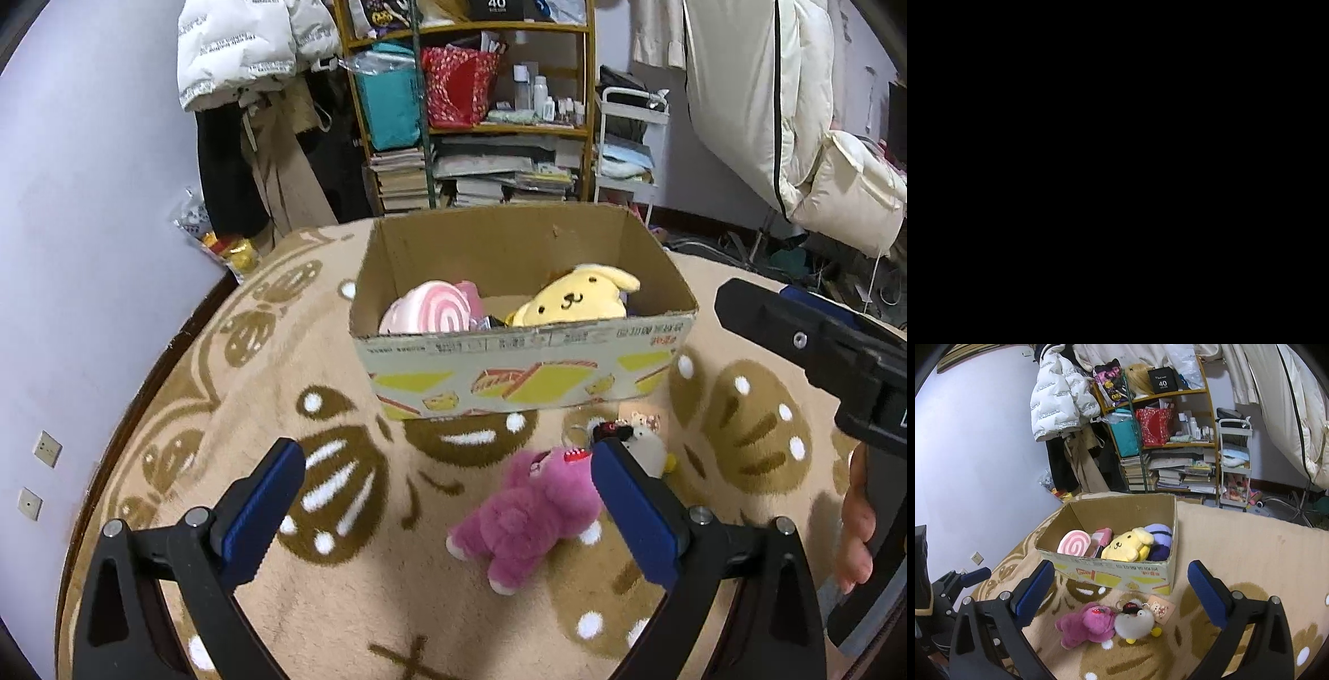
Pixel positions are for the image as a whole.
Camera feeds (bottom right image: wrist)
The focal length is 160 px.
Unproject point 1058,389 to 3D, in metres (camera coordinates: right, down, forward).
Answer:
(-0.367, -0.738, 0.658)

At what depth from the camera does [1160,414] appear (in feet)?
2.538

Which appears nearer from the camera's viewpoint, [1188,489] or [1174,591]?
[1174,591]

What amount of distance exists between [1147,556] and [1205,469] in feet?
2.862

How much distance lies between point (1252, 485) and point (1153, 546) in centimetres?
119.5

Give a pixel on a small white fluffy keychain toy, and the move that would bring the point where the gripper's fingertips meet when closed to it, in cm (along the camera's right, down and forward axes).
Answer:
(1135,624), offset (2.0, 12.3, 6.4)

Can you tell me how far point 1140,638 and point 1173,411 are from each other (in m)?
1.086

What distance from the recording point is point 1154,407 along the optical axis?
77.7cm

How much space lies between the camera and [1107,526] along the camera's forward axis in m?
0.379

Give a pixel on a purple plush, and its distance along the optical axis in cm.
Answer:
[1160, 542], 27.1 cm

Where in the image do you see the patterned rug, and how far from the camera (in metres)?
(1239, 540), 0.272 metres

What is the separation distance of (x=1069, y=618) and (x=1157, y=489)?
3.412 ft

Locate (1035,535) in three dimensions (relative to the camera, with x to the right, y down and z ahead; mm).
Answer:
(-319, 75, 538)

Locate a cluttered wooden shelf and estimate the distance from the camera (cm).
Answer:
[1163, 444], 89.6 cm

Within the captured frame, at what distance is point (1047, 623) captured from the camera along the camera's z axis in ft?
0.821

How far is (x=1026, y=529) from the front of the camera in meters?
1.190

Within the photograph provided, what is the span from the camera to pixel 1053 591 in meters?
0.312

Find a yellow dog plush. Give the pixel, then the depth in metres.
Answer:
(1129, 547), 0.238 metres

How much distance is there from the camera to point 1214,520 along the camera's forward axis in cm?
34.4

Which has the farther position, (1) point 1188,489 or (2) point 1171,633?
(1) point 1188,489

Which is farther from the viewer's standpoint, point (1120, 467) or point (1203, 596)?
point (1120, 467)

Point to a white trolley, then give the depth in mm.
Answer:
[1236,465], 689 mm

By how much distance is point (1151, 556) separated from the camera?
25.7 centimetres
